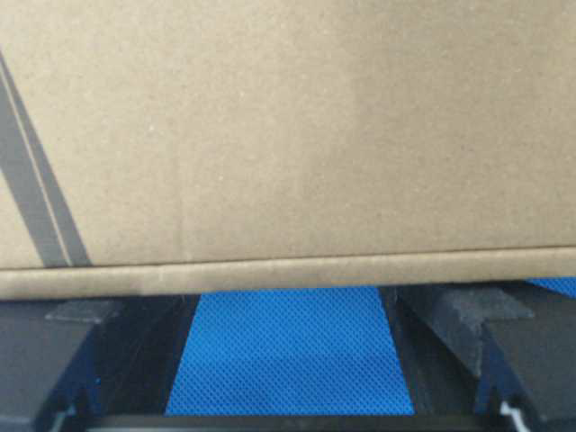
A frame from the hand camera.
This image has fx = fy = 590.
Is the spot at (531,181) nearer than 0.04 m to the camera or not? (yes/no)
Answer: No.
Say the depth of the spot at (206,248). In meters, please.
Answer: 0.091 m.
Depth order question: does the spot at (238,359) come after the spot at (374,261) going away from the camera? (yes/no)
Answer: Yes.
For this image, determine the depth of the spot at (87,283). In meters, please.
Answer: 0.092 m.
Could you estimate how far the spot at (66,30) is from the camera, in meters?
Answer: 0.074 m.
Calculate the distance from the spot at (66,30) to the spot at (374,261). In meters, please.
Answer: 0.055 m.
